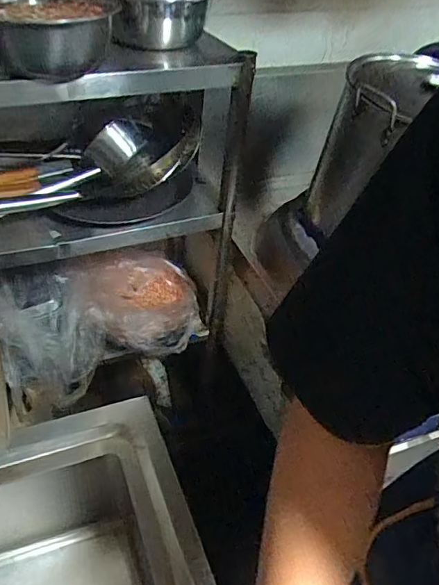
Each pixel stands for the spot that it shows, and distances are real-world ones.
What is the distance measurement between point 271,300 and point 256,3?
638mm

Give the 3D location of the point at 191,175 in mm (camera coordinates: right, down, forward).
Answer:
(-69, -279, 1126)

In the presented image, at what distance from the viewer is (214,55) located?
3.343 feet

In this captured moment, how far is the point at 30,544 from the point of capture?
81.1cm

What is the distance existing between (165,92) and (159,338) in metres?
0.596

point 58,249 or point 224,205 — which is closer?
point 58,249

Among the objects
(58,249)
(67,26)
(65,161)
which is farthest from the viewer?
(65,161)

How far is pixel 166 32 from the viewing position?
0.857 meters

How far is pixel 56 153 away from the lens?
1.045m

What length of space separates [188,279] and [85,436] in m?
0.677

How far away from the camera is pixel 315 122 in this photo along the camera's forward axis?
1.361 m

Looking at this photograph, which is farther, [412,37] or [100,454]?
[412,37]

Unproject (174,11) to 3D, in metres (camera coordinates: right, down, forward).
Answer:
(-0.081, -0.496, 0.830)

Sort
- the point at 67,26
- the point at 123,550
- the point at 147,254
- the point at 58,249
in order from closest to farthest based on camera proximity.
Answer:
1. the point at 67,26
2. the point at 123,550
3. the point at 58,249
4. the point at 147,254

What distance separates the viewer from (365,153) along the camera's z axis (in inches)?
37.08

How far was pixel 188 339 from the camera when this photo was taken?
1.242 m

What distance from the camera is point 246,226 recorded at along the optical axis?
1401mm

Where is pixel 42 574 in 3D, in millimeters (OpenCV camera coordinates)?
(-304, 483, 789)

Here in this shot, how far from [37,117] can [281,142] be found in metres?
0.651

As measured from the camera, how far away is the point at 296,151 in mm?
1373

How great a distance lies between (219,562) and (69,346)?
55.8 centimetres

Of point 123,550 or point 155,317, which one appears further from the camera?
point 155,317

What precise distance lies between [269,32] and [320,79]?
237mm
